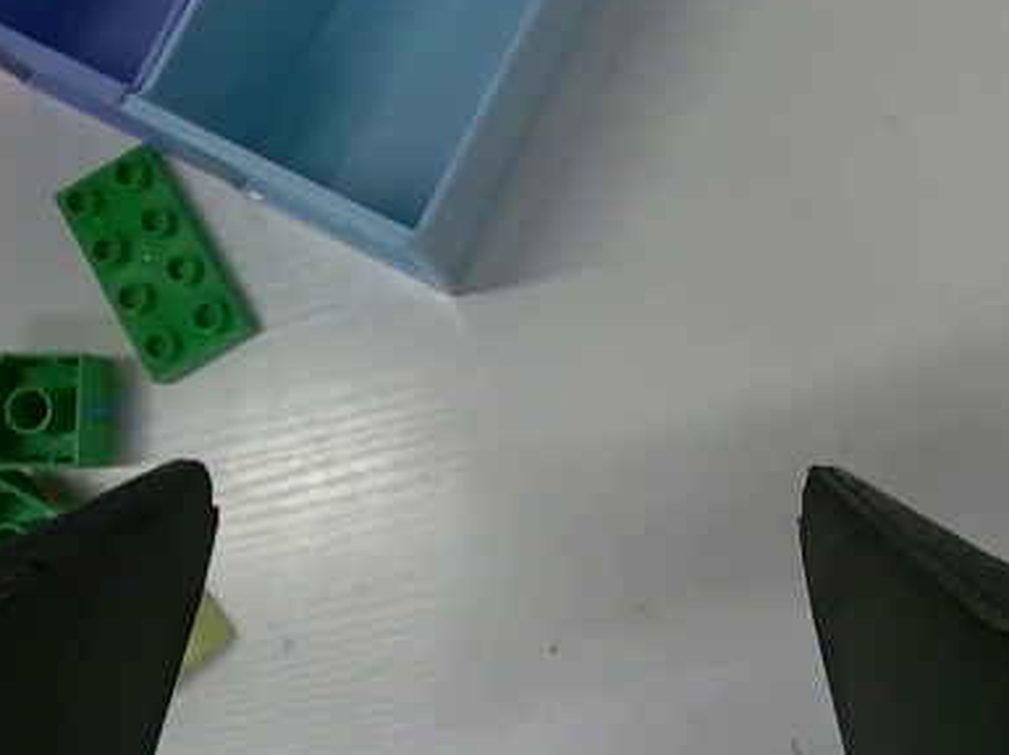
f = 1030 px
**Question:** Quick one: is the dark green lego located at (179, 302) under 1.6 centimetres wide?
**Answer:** No.

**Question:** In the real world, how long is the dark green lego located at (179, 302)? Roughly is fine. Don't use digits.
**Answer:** Six centimetres.

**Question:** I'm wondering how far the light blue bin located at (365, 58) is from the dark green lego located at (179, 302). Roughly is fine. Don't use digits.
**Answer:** Nine centimetres.

